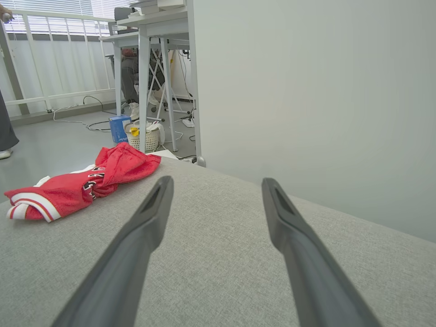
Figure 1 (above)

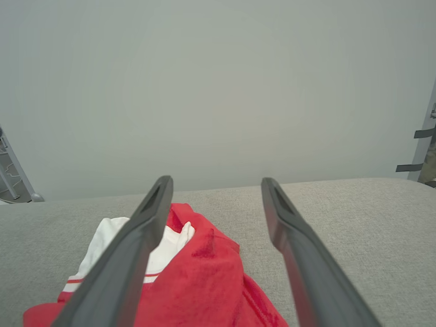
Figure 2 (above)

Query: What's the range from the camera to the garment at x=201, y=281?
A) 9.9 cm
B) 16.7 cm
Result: B
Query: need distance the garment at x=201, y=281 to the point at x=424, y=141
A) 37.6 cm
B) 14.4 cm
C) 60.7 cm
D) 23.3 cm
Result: C
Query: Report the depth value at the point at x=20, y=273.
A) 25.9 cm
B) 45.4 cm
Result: A
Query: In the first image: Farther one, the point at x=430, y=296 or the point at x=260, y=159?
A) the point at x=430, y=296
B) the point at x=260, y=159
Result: B
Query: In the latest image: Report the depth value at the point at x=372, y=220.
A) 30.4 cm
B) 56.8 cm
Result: A
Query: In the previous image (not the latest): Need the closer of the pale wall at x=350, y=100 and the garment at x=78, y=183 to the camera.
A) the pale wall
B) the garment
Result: B
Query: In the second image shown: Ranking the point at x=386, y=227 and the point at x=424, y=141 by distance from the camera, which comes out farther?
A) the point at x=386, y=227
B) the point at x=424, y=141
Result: B
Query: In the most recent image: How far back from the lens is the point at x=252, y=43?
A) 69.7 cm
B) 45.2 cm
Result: B
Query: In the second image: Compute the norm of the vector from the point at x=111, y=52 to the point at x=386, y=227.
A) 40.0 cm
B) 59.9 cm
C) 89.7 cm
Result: B
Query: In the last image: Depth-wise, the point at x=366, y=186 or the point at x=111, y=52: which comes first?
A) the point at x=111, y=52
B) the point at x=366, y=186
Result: B
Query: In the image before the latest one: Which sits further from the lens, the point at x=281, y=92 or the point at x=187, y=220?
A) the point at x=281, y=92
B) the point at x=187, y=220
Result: A
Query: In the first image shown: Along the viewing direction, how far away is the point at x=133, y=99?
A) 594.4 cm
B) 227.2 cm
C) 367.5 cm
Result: B
